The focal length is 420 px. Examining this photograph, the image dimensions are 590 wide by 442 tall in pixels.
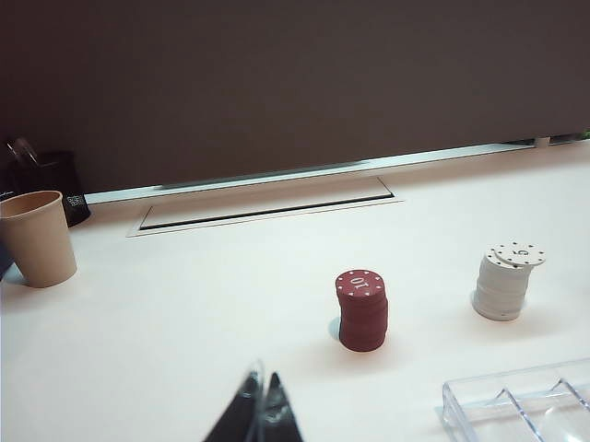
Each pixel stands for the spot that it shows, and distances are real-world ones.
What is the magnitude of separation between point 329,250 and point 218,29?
36.2 centimetres

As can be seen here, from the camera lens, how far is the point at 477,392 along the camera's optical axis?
0.954 feet

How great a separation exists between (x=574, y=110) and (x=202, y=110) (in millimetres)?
634

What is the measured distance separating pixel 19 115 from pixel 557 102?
2.818 feet

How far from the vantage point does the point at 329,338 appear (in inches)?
13.93

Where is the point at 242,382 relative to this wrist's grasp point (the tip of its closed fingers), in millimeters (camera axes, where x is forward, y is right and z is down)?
(224, -36, 84)

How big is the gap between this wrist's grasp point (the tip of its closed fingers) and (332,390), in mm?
227

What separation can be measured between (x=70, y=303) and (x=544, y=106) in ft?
2.518

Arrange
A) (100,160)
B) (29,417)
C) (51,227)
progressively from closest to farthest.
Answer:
(29,417), (51,227), (100,160)

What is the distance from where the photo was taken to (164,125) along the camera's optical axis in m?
0.650

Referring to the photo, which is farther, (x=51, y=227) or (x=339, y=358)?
(x=51, y=227)

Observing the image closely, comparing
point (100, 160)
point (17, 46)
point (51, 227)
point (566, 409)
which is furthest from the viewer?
point (100, 160)

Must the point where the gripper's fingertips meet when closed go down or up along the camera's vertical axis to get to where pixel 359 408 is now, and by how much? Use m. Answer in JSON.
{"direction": "down", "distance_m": 0.090}

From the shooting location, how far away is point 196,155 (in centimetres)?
67.7

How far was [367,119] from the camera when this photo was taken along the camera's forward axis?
0.688 meters

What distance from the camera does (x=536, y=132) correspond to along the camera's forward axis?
2.425ft

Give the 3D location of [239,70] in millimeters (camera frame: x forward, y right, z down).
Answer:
(629, -95, -228)

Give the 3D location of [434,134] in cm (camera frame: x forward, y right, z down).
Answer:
(71.6, 22.5, -14.9)

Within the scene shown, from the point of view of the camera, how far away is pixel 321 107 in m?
0.669

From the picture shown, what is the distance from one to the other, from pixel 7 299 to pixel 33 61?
34.0cm

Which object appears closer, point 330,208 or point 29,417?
point 29,417

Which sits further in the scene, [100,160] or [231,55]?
[100,160]

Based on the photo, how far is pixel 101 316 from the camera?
415 millimetres

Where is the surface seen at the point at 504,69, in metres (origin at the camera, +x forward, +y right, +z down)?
(0.682, 0.327, -0.248)

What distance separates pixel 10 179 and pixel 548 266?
0.687 meters

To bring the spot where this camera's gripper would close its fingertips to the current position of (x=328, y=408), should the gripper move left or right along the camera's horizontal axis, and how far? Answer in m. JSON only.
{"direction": "right", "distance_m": 0.027}

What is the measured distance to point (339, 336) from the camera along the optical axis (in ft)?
1.147
